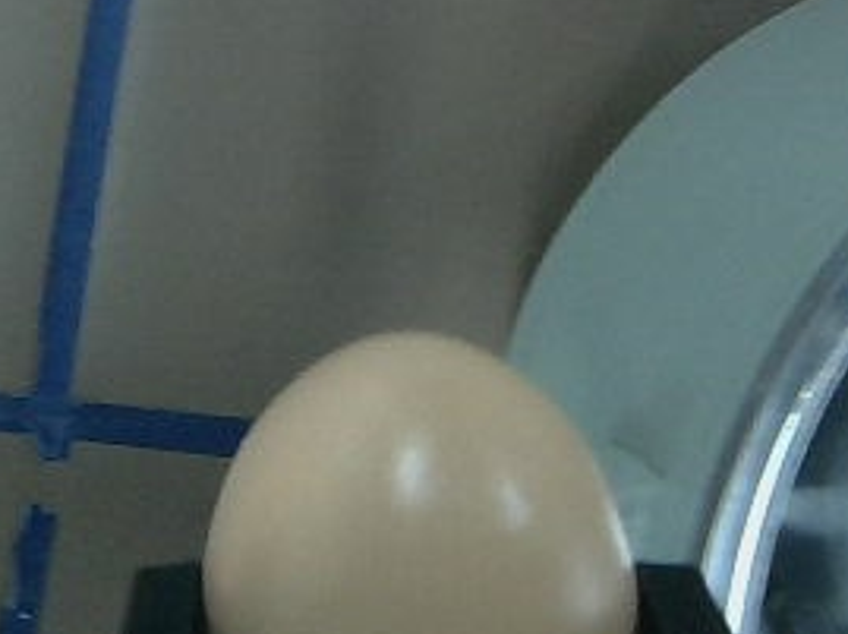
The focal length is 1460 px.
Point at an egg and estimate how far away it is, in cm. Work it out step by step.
Position in the image: (420, 566)
Edge pixels: (206, 608), (635, 608)
Size in pixels = 635 - 206 = 429 px
Physical size ≈ 4.1 cm
Distance = focal length × physical size / size in pixels = 1460 × 4.1 / 429 = 14.0 cm
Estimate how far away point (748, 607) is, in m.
0.235
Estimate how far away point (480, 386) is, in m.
0.142
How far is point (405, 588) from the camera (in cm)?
13.0
